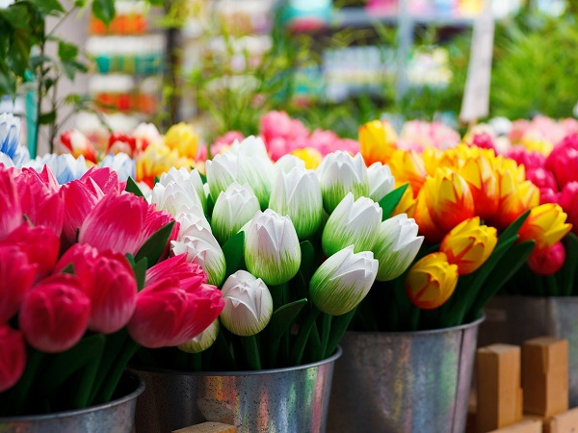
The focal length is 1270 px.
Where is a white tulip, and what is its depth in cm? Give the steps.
Location: (272, 247)
Endpoints: (266, 210), (277, 284)
Apparent size = √((277 − 266)² + (284 − 210)²) = 75 px
Real size ≈ 6.2 cm
Depth = focal length × real size ÷ apparent size = 1270 × 6.2 ÷ 75 = 105.0 cm
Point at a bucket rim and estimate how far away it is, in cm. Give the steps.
Location: (240, 372)
Endpoints: (132, 370), (340, 355)
Apparent size = √((340 − 132)² + (370 − 355)²) = 209 px
Real size ≈ 17.5 cm
Depth = focal length × real size ÷ apparent size = 1270 × 17.5 ÷ 209 = 106.3 cm
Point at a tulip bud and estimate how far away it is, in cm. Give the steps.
Location: (55, 314)
Endpoints: (39, 349), (72, 275)
Apparent size = √((72 − 39)² + (349 − 275)²) = 81 px
Real size ≈ 5.5 cm
Depth = focal length × real size ÷ apparent size = 1270 × 5.5 ÷ 81 = 86.2 cm
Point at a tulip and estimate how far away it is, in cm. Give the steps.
Location: (173, 312)
Endpoints: (127, 330), (220, 293)
Apparent size = √((220 − 127)² + (330 − 293)²) = 100 px
Real size ≈ 7.1 cm
Depth = focal length × real size ÷ apparent size = 1270 × 7.1 ÷ 100 = 90.2 cm
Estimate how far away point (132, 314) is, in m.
0.909
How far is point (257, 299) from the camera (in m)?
1.050
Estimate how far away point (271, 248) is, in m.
1.053
